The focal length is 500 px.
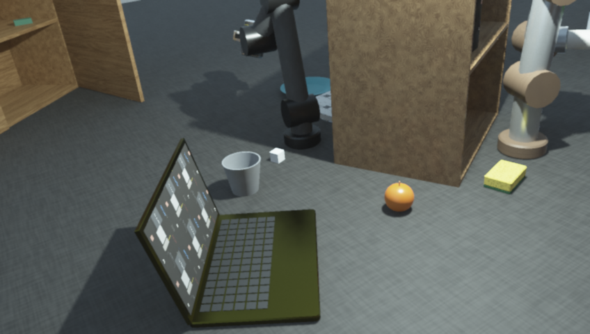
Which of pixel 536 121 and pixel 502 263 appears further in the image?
pixel 536 121

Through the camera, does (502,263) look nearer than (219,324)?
No

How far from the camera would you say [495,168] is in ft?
3.636

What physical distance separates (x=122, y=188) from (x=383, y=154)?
637mm

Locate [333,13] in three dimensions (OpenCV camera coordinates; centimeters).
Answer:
(8.2, -32.8, 106.7)

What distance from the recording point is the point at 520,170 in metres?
1.091

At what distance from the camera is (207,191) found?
103.1cm

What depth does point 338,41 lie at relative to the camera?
3.579ft

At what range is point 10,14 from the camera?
6.201 feet

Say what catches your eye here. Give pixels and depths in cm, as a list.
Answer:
- cube (277, 155): 126.4 cm
- sponge (504, 177): 107.1 cm
- cup (243, 177): 111.1 cm
- laptop (229, 254): 93.9 cm

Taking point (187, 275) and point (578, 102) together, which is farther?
point (578, 102)

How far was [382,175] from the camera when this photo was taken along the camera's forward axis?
1180mm

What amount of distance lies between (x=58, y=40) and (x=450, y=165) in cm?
155.6

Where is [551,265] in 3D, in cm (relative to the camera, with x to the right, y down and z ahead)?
(44.1, 16.9, 86.0)

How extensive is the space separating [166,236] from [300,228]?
0.298m

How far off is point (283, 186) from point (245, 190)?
93 millimetres

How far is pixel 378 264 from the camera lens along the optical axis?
0.900m

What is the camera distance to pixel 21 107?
178.7 cm
